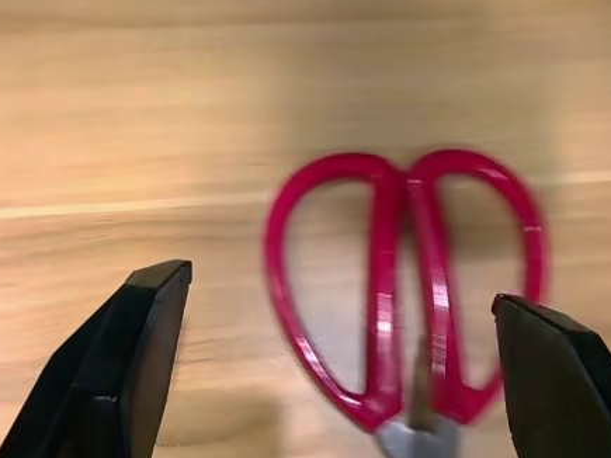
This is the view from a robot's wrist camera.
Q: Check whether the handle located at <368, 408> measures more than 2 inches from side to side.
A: No
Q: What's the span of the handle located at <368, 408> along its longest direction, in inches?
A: That's around 2.9 inches.
